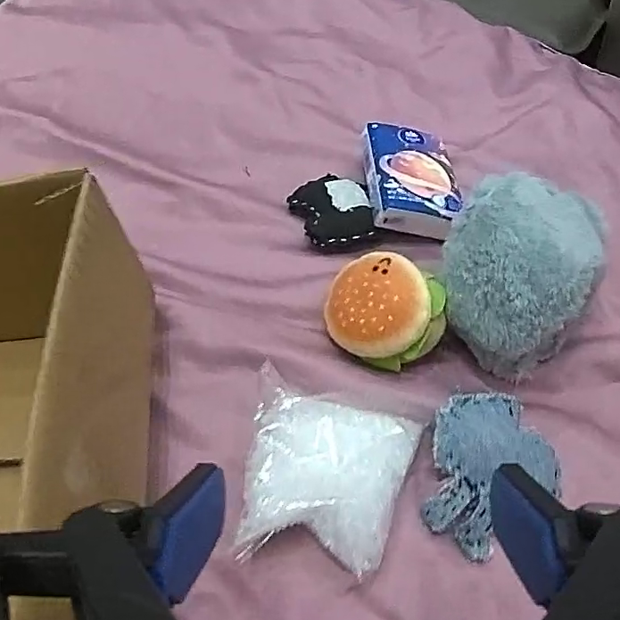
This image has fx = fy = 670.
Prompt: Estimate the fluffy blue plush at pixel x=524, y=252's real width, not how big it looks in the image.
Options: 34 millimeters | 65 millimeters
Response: 65 millimeters

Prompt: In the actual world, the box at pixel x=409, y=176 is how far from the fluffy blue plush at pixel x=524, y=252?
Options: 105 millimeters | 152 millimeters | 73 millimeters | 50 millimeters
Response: 105 millimeters

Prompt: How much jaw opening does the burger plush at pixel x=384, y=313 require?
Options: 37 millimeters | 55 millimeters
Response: 55 millimeters

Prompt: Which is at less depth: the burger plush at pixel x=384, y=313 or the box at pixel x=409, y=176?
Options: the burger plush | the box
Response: the burger plush

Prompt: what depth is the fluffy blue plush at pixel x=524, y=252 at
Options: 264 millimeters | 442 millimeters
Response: 264 millimeters

